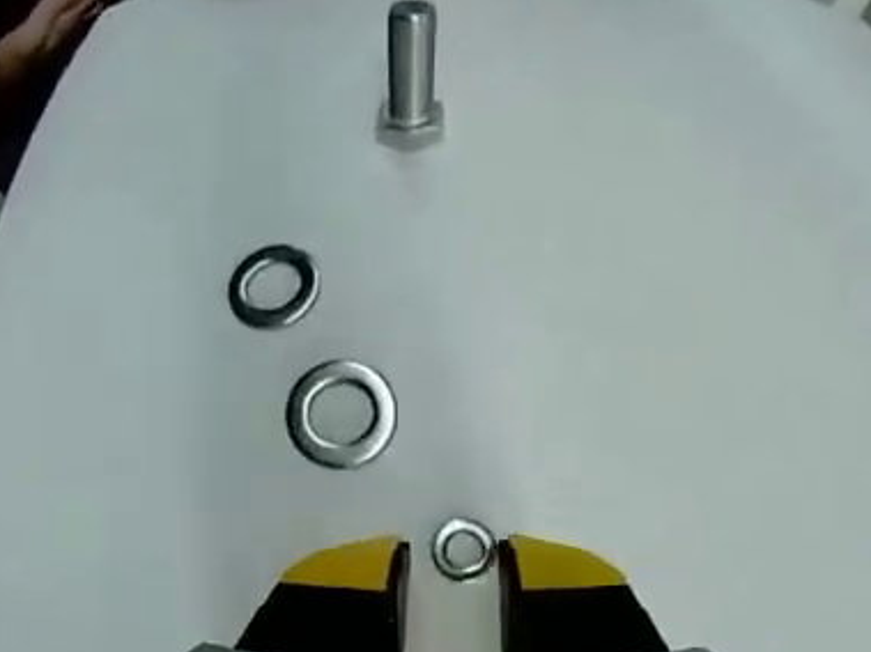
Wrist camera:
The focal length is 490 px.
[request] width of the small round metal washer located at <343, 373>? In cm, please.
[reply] The small round metal washer located at <343, 373> measures 3.6 centimetres across.
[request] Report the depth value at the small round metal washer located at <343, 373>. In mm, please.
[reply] From the lens, the small round metal washer located at <343, 373> is about 163 millimetres away.
